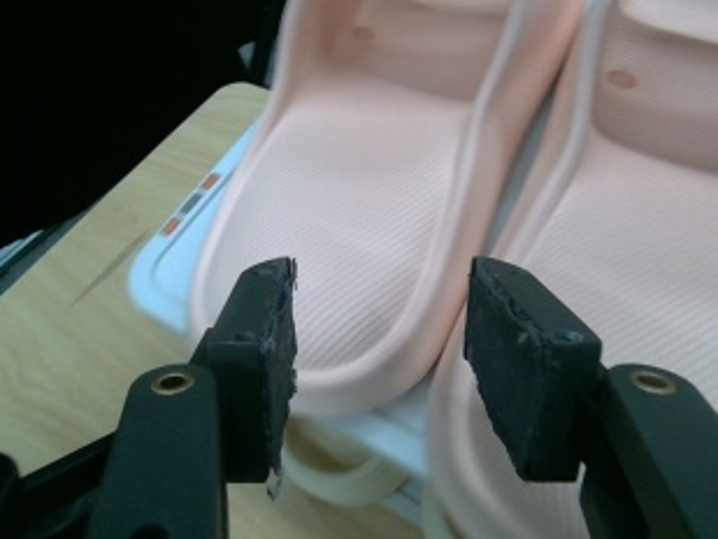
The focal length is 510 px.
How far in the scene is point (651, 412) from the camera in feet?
0.216

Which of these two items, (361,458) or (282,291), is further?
(361,458)

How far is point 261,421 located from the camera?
7.6 cm

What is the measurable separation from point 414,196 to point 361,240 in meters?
0.028

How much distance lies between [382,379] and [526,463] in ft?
0.271

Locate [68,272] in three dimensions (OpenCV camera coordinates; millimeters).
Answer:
(-256, 3, 432)

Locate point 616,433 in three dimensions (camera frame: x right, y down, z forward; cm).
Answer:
(3.4, 2.2, 6.7)

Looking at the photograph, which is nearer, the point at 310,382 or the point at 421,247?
the point at 310,382

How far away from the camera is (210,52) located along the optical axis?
152.7cm

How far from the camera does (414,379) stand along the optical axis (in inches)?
6.20

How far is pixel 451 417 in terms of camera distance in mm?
147

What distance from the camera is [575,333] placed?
0.247 ft

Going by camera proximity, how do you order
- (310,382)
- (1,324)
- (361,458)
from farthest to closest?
1. (1,324)
2. (361,458)
3. (310,382)

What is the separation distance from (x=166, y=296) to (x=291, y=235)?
5.3 centimetres

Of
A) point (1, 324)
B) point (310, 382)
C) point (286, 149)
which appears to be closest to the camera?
point (310, 382)

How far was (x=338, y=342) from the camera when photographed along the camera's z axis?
0.551 ft

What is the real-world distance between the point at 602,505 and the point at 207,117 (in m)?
0.528

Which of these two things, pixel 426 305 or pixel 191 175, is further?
pixel 191 175

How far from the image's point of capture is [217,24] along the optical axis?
1.515 m

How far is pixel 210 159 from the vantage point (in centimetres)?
48.6

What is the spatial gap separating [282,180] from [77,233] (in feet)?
1.096

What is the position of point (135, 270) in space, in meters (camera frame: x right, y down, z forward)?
(-0.089, 0.000, 0.198)

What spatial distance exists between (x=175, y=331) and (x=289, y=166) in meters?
0.084
